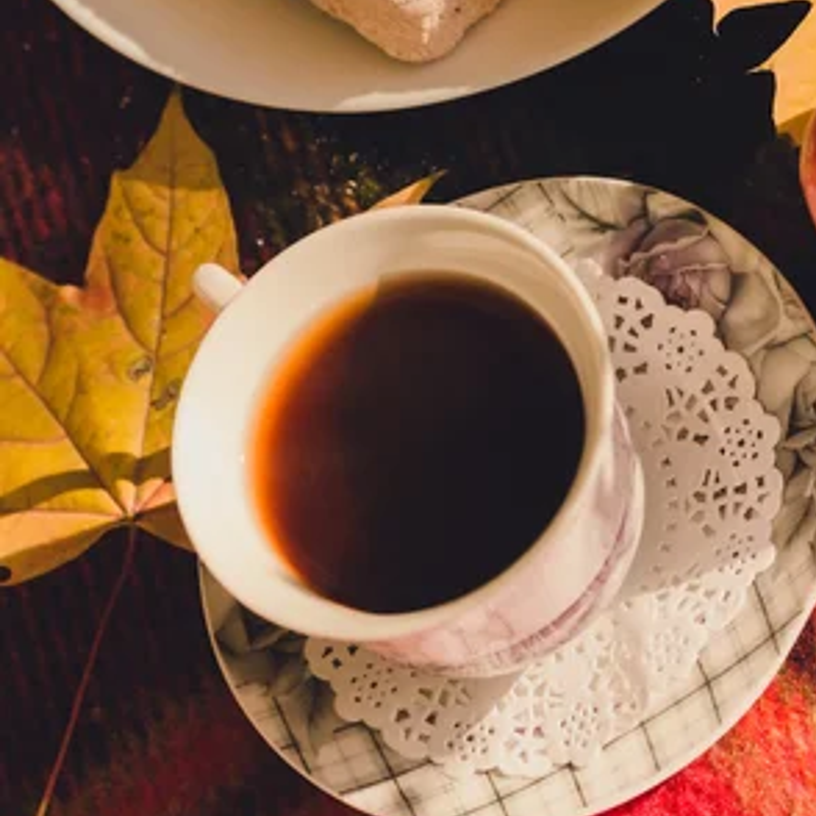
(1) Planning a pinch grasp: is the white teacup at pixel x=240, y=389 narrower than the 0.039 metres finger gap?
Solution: no
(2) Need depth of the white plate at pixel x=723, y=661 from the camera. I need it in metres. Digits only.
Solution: 0.538
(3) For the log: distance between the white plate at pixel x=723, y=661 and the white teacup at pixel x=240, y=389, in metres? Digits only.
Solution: 0.118
